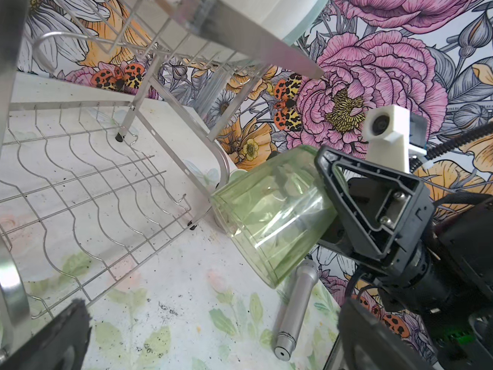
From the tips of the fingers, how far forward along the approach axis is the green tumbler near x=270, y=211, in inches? 3.4 inches
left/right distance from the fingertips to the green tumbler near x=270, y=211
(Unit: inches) Right by 1.6 inches
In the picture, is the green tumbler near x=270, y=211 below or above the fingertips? Above
